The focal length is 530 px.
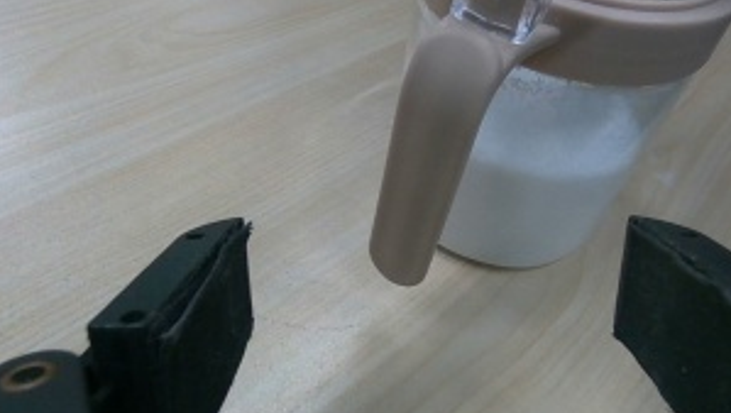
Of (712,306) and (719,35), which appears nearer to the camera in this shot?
(712,306)

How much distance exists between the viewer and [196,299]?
0.249ft

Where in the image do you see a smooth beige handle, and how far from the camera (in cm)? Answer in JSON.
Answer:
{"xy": [426, 150], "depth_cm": 11.1}

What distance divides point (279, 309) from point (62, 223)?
0.08m

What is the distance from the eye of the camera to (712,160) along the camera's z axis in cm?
22.6

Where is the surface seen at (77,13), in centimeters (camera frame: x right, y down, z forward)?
(-13.4, -9.0, 25.3)

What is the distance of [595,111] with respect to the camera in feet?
0.41

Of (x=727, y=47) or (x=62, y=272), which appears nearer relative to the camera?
(x=62, y=272)

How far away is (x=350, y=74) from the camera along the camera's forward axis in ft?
0.80

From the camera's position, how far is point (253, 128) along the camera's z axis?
213 millimetres

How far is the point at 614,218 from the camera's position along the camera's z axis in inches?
7.75

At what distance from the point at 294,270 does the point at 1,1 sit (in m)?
0.20

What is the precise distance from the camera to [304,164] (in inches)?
7.95

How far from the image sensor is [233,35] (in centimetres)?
25.4

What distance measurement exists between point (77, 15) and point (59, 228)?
129 millimetres

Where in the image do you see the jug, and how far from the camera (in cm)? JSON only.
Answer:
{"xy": [561, 150], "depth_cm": 13.7}

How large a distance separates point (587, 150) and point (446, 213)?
1.81 inches

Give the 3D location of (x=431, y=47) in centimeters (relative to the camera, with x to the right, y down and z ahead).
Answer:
(1.3, -3.1, 10.3)

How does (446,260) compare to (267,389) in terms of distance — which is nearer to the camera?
(267,389)
